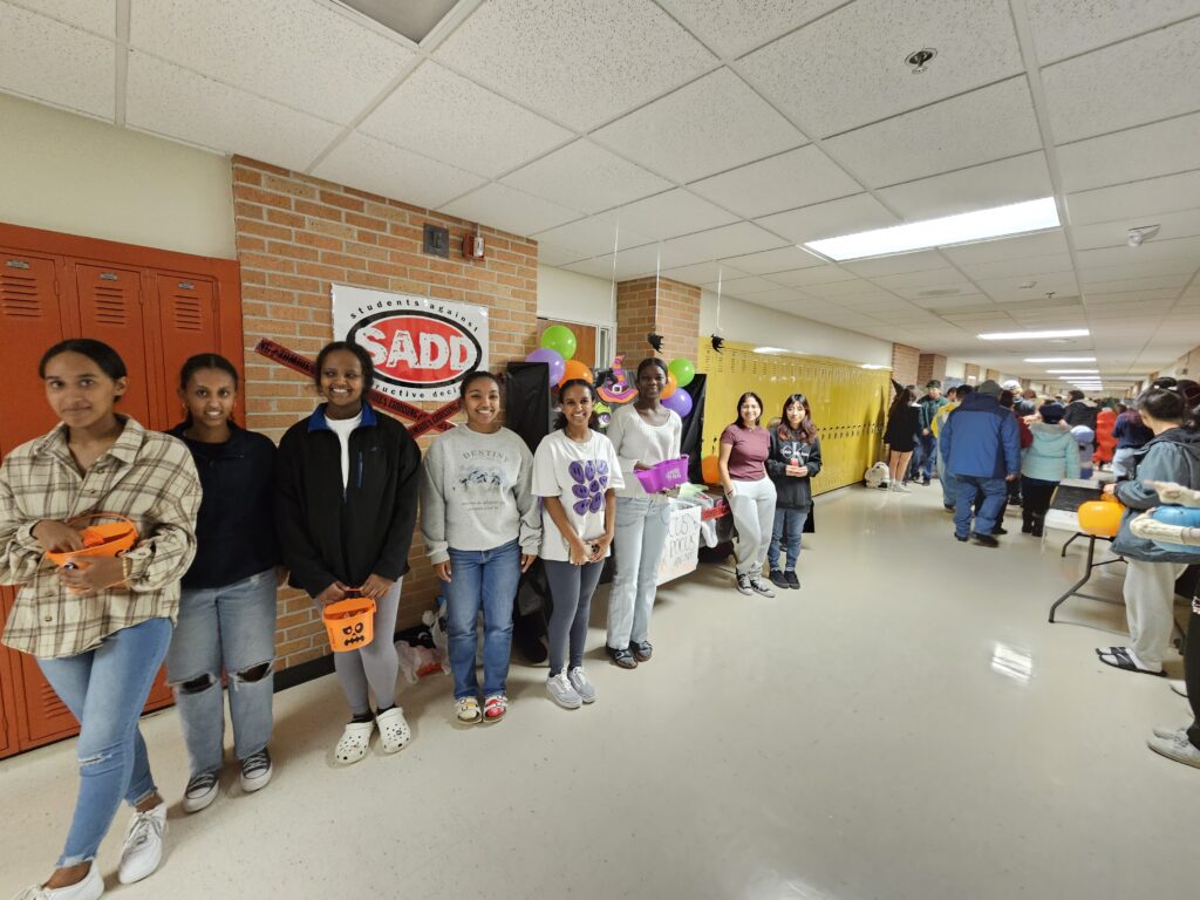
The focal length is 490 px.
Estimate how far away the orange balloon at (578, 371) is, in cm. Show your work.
Edge pixels: (559, 381), (593, 381)
True size ≈ 22.2 cm
Size in pixels = 593 − 559 = 34 px
Distance = focal length × true size / size in pixels = 490 × 22.2 / 34 = 319.9 cm
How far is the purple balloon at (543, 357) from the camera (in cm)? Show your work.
Edge pixels: (531, 351), (561, 381)
True size ≈ 25.7 cm
Size in pixels = √((561 − 531)² + (381 − 351)²) = 42 px
Distance = focal length × true size / size in pixels = 490 × 25.7 / 42 = 299.8 cm
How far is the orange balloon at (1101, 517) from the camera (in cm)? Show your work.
Edge pixels: (1077, 513), (1124, 513)
True size ≈ 26.9 cm
Size in pixels = 1124 − 1077 = 47 px
Distance = focal length × true size / size in pixels = 490 × 26.9 / 47 = 280.4 cm
